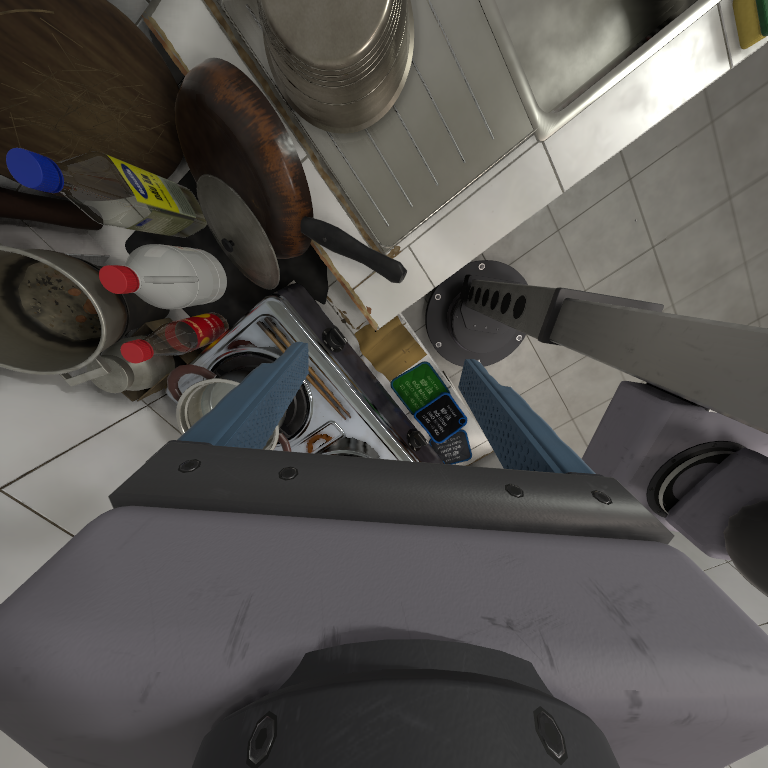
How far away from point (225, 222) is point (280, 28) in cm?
25.5

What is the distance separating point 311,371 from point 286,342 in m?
0.07

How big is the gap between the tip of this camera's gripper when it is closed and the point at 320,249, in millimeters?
375

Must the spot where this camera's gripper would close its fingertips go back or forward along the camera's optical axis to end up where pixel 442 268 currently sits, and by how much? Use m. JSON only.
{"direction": "forward", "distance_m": 0.291}

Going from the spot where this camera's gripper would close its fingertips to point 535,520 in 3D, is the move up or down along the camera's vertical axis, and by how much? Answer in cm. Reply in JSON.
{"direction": "down", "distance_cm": 4.5}

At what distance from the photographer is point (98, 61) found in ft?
1.16

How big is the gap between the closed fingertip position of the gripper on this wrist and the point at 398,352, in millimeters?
446

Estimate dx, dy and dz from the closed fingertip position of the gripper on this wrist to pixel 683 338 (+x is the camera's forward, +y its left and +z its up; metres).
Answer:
(0.119, -0.348, 0.040)

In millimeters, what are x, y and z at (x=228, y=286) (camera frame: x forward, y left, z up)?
(611, 340, 213)

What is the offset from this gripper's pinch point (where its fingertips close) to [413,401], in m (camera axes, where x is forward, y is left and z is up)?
(0.501, -0.073, -0.058)

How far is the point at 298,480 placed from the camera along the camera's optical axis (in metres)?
0.07

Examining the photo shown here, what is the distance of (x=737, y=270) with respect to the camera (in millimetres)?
1227

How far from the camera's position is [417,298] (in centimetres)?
51.9

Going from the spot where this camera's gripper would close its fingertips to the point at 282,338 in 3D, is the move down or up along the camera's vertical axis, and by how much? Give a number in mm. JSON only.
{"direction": "up", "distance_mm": 77}

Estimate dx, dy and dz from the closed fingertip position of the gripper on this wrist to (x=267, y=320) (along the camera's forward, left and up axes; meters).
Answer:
(0.332, 0.226, 0.109)

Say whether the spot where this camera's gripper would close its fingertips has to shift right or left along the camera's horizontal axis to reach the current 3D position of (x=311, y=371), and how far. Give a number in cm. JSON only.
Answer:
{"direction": "left", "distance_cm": 15.2}

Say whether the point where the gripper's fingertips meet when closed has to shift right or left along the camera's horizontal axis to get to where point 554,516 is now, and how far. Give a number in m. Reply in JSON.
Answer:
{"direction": "right", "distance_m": 0.039}

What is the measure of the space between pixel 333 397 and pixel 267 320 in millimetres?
201

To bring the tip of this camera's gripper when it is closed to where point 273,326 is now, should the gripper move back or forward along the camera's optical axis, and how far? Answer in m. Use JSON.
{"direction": "forward", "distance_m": 0.337}

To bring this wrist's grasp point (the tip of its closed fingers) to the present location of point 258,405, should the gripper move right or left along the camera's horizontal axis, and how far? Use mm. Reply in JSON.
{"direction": "left", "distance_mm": 55}
